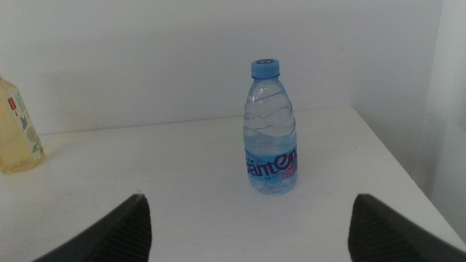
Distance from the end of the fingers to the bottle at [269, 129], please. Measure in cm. About 25.7cm.
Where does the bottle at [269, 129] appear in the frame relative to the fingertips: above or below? Above.
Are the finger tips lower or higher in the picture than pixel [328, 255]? Higher.
